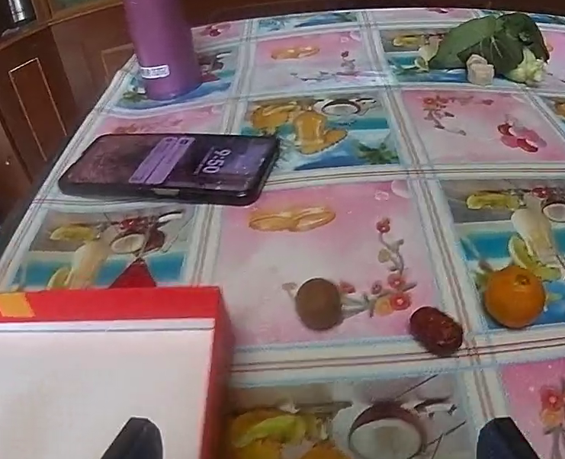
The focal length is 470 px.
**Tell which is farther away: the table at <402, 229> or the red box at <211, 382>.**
the table

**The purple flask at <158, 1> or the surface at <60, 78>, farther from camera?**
the surface at <60, 78>

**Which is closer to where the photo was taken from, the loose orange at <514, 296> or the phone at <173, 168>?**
the loose orange

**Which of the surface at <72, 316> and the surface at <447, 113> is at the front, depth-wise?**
the surface at <72, 316>

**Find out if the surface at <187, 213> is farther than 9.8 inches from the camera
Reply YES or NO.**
YES

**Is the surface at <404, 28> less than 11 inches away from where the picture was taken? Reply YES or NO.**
NO

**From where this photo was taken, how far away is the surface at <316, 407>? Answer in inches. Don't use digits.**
eight inches

